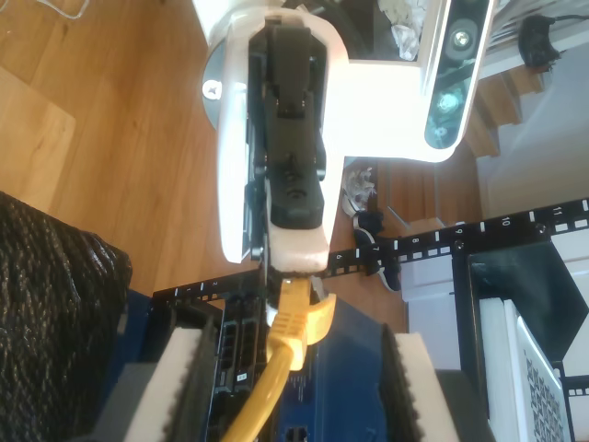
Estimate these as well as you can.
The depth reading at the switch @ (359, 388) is 63.3 cm.
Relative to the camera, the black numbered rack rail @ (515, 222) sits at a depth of 50.9 cm.
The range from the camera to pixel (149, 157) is 191.6 cm.
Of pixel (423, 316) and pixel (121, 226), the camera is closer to pixel (121, 226).
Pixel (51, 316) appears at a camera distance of 56.9 cm.
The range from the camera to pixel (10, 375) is 52.4 cm.
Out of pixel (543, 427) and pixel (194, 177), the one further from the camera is pixel (194, 177).
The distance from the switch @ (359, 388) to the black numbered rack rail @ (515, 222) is 25.9 cm.
